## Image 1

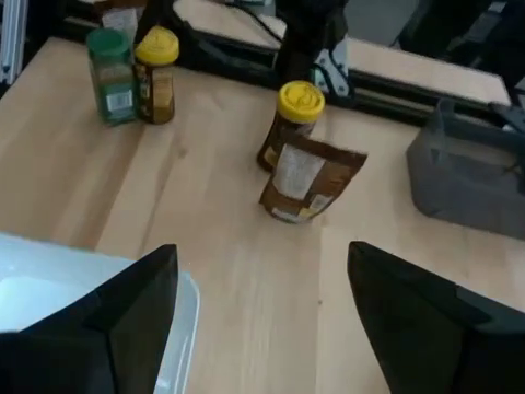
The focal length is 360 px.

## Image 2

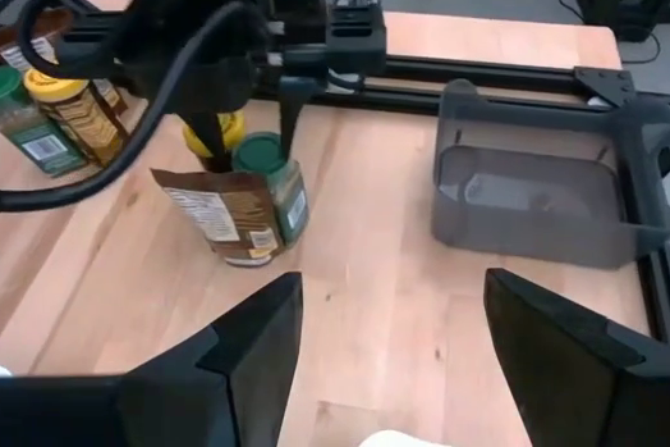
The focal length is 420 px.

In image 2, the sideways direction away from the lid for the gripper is right.
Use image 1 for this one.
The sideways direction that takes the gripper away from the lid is right.
